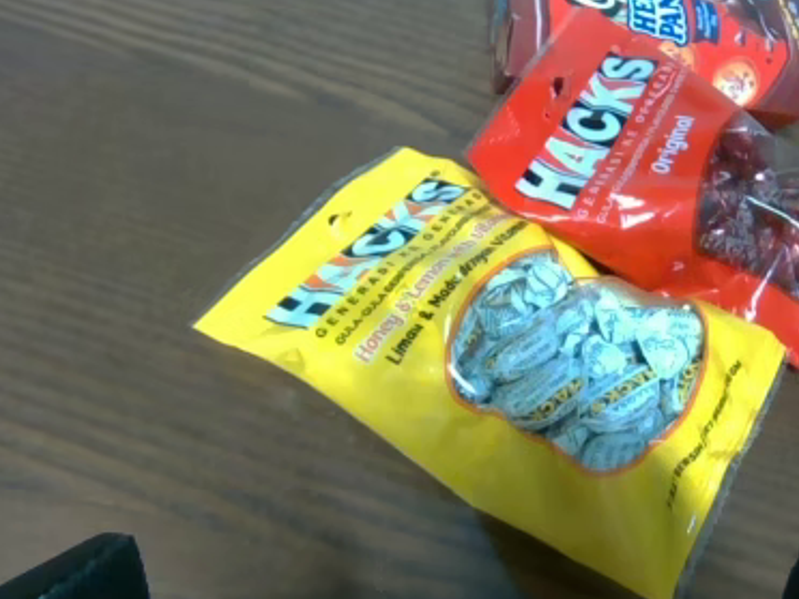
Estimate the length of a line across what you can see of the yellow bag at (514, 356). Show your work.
Physical size ≈ 16.1 cm
Endpoints: (295, 228), (727, 481)
Size in the image = √((727 − 295)² + (481 − 228)²) = 501 px
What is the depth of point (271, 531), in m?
0.193
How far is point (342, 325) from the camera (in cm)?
20.8
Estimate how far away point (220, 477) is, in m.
0.199
